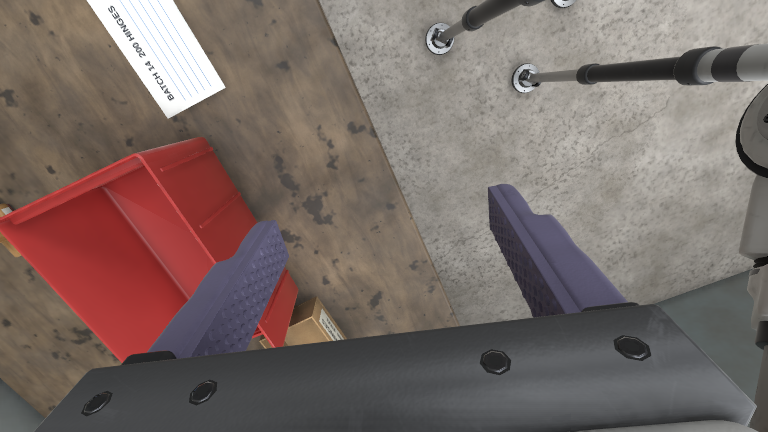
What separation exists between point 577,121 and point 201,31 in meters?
1.32

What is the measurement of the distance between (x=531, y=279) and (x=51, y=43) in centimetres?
50.6

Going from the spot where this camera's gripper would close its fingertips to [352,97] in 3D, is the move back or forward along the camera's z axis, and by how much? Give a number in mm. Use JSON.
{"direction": "forward", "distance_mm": 239}

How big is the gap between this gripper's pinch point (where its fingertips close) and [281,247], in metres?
0.04

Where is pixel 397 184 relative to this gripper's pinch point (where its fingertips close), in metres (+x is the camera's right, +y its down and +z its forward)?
(0.017, -0.042, 0.279)

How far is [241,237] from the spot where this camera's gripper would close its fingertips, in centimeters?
28.0

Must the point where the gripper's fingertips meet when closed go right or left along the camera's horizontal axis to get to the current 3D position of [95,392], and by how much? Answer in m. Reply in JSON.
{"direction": "left", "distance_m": 0.054}

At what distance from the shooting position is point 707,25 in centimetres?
120.4

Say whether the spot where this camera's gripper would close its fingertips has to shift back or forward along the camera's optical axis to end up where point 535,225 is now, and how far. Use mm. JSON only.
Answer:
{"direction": "back", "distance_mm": 43}

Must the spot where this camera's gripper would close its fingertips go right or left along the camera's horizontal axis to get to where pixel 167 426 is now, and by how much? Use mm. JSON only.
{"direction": "left", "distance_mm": 34}

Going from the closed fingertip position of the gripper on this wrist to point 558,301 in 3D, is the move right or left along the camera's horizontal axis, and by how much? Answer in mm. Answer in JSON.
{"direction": "right", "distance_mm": 42}

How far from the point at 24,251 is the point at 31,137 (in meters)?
0.17

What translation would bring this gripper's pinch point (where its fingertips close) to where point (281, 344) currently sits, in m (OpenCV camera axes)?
(-0.109, 0.134, 0.219)

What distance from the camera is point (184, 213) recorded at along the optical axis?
306 millimetres

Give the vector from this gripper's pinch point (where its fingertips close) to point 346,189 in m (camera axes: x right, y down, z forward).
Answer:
(-0.046, -0.036, 0.277)

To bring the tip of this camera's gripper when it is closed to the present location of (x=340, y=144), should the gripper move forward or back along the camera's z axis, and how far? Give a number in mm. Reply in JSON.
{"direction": "forward", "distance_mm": 257}

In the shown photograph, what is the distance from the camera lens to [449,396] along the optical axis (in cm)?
5.2

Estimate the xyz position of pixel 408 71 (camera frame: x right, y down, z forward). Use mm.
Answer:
(86, -505, 1219)

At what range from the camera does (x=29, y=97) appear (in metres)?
0.38

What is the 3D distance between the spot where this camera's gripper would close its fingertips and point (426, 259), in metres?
0.33
